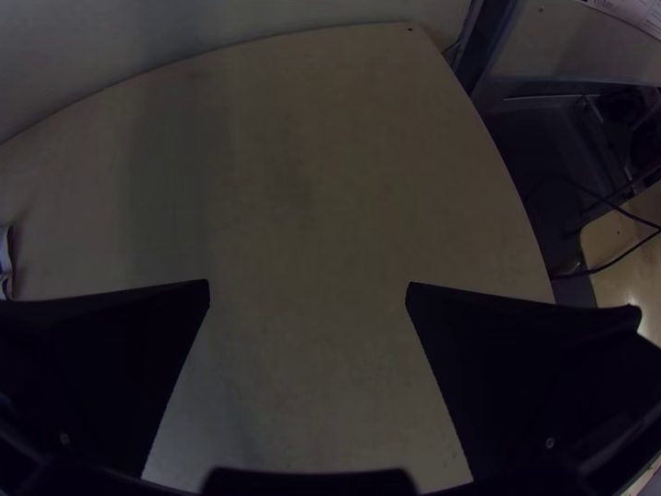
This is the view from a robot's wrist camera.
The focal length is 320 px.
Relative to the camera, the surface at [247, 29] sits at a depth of 32.4 centimeters.
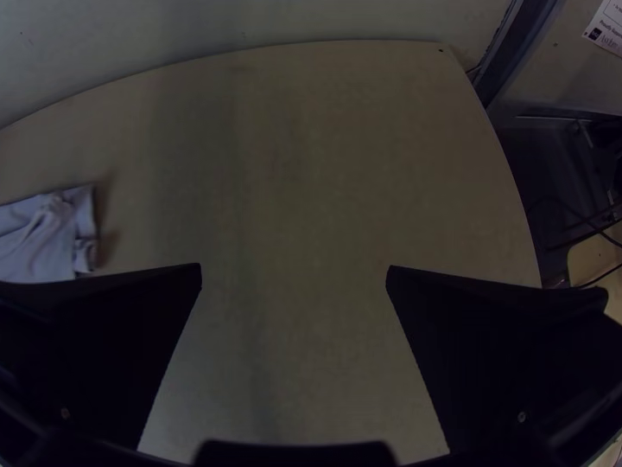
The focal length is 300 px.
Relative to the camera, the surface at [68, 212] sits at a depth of 26.9 centimeters.
